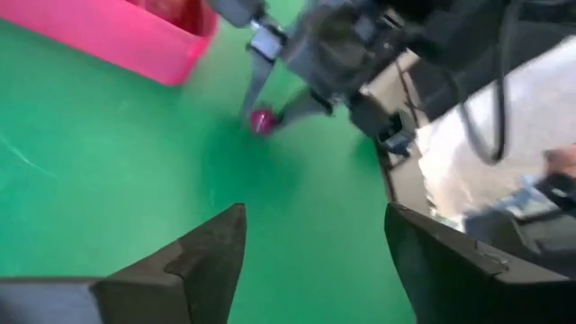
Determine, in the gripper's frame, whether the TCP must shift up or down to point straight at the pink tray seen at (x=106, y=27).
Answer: up
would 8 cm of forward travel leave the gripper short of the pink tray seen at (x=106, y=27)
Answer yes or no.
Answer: yes
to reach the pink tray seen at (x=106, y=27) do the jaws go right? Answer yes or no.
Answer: no
